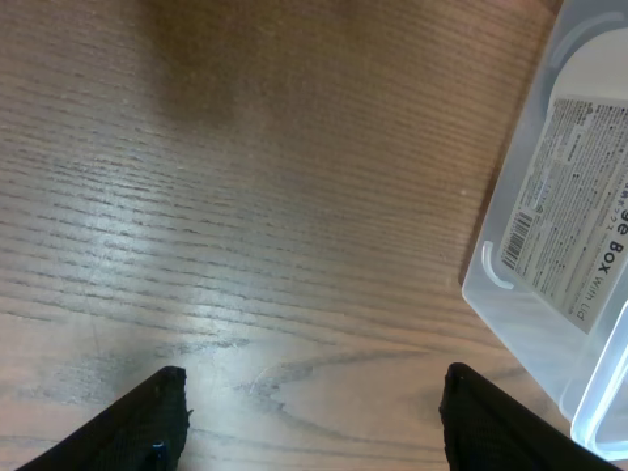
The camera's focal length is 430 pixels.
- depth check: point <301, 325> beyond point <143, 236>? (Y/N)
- Y.
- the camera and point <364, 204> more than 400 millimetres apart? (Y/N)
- N.
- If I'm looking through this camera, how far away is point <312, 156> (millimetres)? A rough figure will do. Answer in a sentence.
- In camera coordinates, point <312, 156> has a depth of 189 millimetres.
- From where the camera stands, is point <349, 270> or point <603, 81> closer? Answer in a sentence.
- Of the two, point <349, 270> and point <603, 81>, the one nearest the camera is point <603, 81>.
